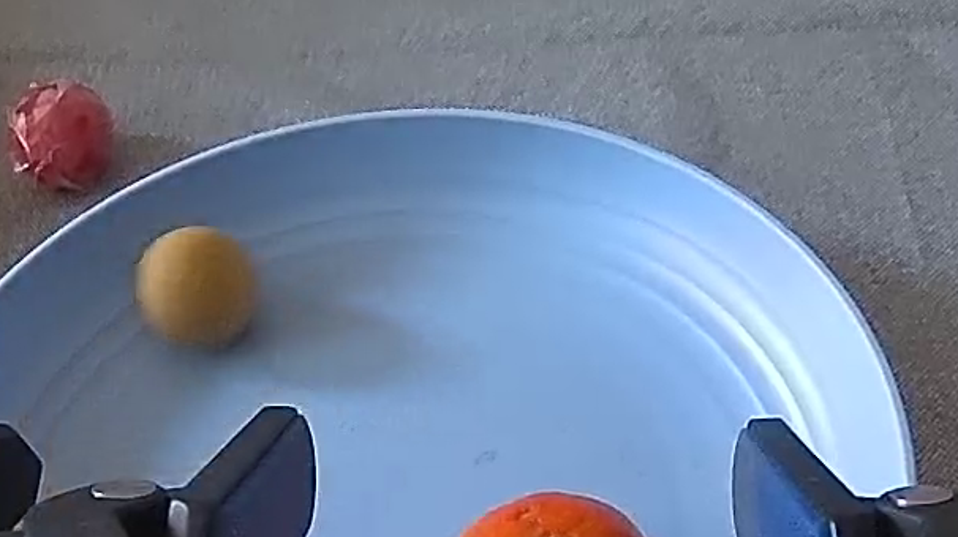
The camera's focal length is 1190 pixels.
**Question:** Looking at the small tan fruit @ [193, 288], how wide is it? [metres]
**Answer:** It measures about 0.028 metres.

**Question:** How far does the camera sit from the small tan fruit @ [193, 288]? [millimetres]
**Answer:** About 252 millimetres from the camera.

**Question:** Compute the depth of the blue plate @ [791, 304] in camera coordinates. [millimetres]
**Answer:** About 234 millimetres.

